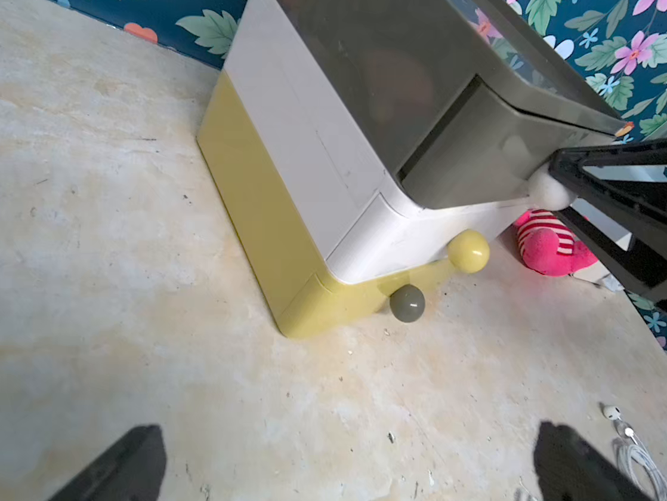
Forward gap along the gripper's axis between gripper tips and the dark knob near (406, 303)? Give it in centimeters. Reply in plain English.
The axial distance from the jaws to the dark knob near (406, 303) is 18.6 centimeters.
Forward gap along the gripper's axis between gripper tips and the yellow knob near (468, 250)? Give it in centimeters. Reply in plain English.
The axial distance from the jaws to the yellow knob near (468, 250) is 17.1 centimeters.
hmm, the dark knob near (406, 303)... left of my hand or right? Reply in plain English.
Relative to the gripper, the dark knob near (406, 303) is on the right.
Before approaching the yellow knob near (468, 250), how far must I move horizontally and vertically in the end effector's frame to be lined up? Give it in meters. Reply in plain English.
The sideways and vertical offset from the gripper's axis to the yellow knob near (468, 250) is 0.075 meters right and 0.053 meters down.
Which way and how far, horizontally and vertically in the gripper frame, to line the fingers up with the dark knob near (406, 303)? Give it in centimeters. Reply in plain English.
The alignment correction needed for the dark knob near (406, 303) in gripper coordinates is 3.8 centimeters right and 10.7 centimeters down.
